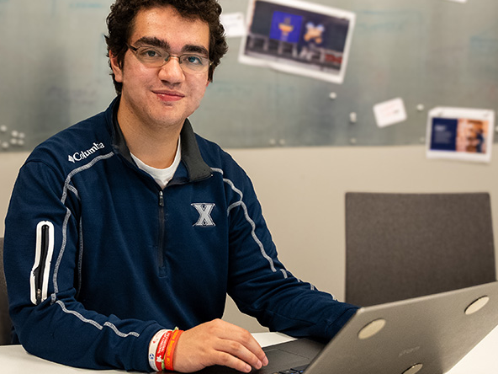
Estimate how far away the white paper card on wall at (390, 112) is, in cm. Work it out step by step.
Opposite edges: (374, 117), (405, 107)
Physical size ≈ 13.4 cm
Size in the image = √((405 - 374)² + (117 - 107)²) = 33 px
Focal length ≈ 730 px
Depth = focal length · physical size / size in the image = 730 · 13.4 / 33 = 296.4 cm
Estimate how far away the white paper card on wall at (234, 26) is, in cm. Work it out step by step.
Opposite edges: (220, 22), (245, 22)
Physical size ≈ 9.8 cm
Size in the image = 245 - 220 = 25 px
Depth = focal length · physical size / size in the image = 730 · 9.8 / 25 = 286.2 cm
